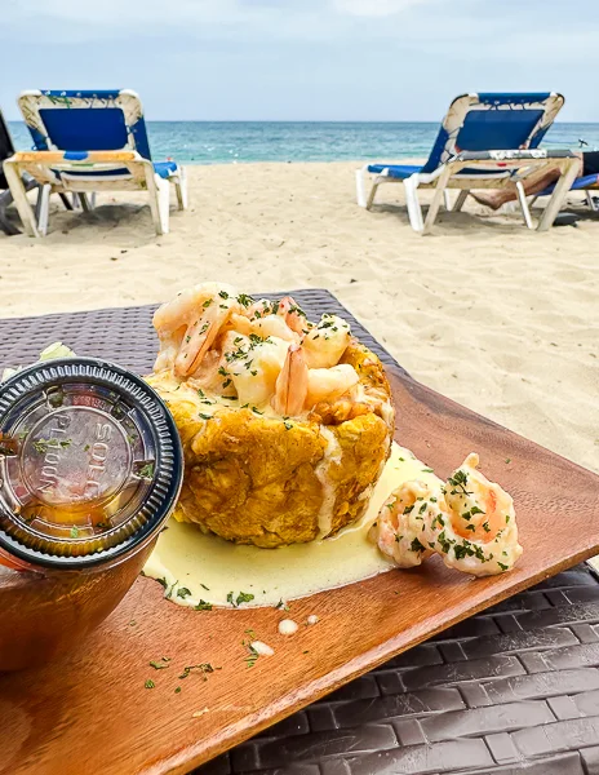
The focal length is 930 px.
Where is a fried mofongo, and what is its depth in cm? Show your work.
Pixel: (271, 415)
Endpoints: (196, 286), (336, 531)
Span in the image = √((336 − 196)² + (531 − 286)²) = 282 px
Physical span ≈ 10.8 cm
Distance from the camera = focal length × physical span / span in the image = 930 × 10.8 / 282 = 35.6 cm
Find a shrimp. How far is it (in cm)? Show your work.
Pixel: (452, 523)
Endpoints: (377, 519), (517, 527)
Span in the image = √((517 − 377)² + (527 − 519)²) = 140 px
Physical span ≈ 5.1 cm
Distance from the camera = focal length × physical span / span in the image = 930 × 5.1 / 140 = 33.9 cm
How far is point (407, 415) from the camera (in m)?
0.457
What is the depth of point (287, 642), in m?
0.320
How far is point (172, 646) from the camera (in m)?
0.318
